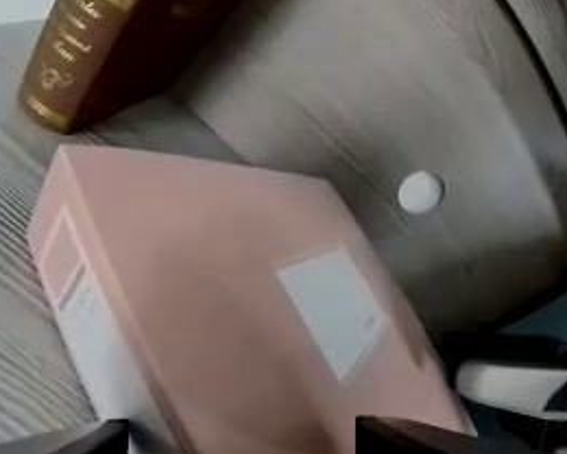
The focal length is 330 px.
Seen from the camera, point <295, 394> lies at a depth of 11.1 cm.
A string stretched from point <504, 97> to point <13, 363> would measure 40.2 cm.
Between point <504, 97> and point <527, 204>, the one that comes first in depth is point <504, 97>.
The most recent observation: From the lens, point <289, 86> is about 30.1 cm away.
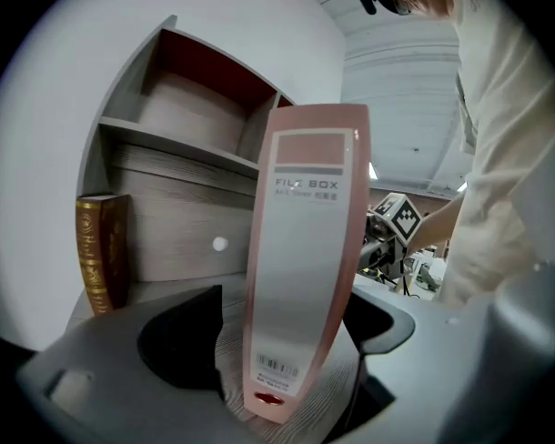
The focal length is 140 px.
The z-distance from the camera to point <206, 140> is 30.7 cm.
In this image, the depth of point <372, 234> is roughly 23.1 cm.
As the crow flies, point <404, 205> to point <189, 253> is 51.0 cm.
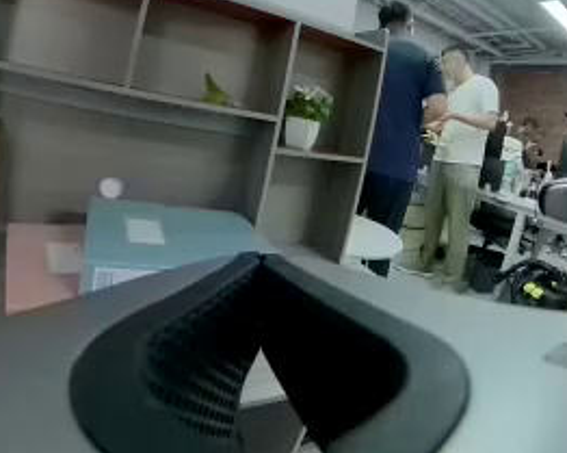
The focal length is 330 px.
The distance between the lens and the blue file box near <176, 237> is 53.9 cm.
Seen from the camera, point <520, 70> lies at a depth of 409.5 cm.
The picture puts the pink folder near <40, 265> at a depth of 43.7 cm.
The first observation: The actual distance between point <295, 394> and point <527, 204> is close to 35.9 cm.
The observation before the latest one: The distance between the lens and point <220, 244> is 41.0 cm.
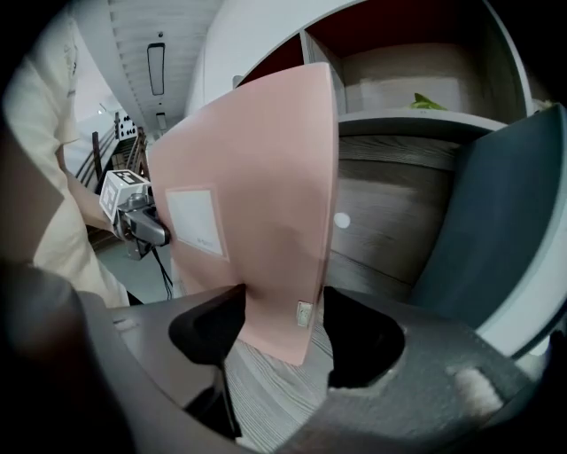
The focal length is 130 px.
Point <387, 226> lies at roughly 26.9 cm from the camera.
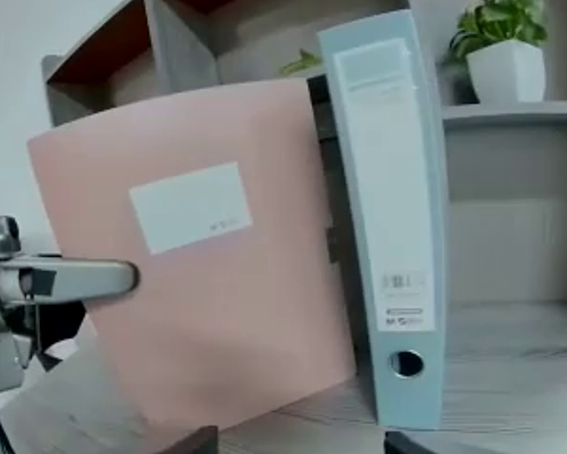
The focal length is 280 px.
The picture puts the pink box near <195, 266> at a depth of 22.9 cm.
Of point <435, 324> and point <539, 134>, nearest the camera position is point <435, 324>.
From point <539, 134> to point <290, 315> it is 40.9 cm.
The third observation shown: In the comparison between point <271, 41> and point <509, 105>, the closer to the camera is point <271, 41>.
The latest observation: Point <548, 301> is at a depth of 33.8 cm.
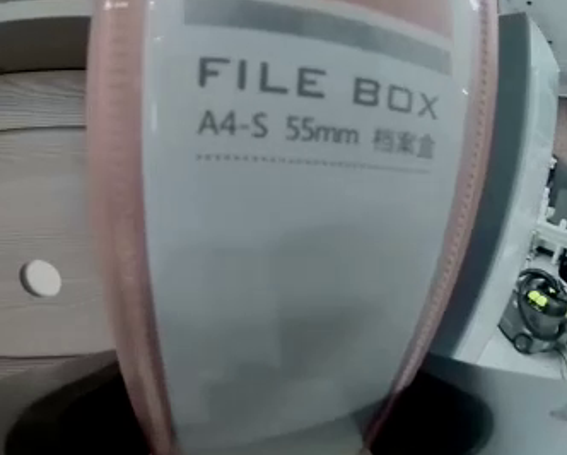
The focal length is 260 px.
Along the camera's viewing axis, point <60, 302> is 23.0 cm out.
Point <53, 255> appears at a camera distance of 21.5 cm.
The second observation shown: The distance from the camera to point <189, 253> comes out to 34.8 cm.
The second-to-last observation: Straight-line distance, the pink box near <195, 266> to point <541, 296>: 49.6 cm.
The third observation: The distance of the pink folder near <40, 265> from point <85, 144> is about 29.1 cm.
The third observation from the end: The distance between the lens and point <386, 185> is 24.4 cm.
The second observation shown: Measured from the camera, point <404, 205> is 18.5 cm away.
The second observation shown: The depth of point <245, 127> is 35.8 cm.
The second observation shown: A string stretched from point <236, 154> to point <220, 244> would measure 27.7 cm.
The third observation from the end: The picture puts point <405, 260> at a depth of 25.0 cm.
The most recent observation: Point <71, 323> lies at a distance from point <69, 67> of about 28.3 cm.
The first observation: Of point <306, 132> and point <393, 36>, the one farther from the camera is point <306, 132>.
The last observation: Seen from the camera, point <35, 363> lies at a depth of 22.3 cm.
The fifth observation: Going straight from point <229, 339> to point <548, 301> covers 48.1 cm.
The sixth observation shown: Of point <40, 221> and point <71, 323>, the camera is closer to point <40, 221>.
